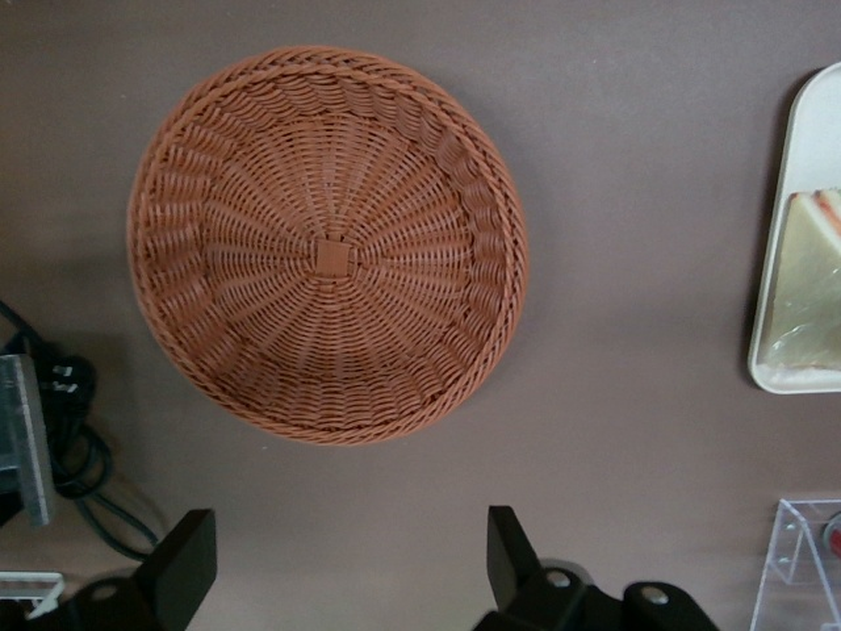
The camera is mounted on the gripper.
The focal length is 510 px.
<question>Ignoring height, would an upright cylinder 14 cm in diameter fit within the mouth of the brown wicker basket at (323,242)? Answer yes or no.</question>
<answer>yes</answer>
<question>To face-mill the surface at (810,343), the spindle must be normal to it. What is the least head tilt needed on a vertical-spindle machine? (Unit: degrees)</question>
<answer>6 degrees</answer>
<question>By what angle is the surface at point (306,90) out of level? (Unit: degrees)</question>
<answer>60 degrees</answer>
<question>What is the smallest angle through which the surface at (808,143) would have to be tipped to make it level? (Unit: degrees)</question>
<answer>2 degrees</answer>
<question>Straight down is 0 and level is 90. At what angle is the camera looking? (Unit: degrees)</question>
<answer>18 degrees</answer>
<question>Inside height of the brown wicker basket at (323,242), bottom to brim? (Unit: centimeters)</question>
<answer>4 cm</answer>
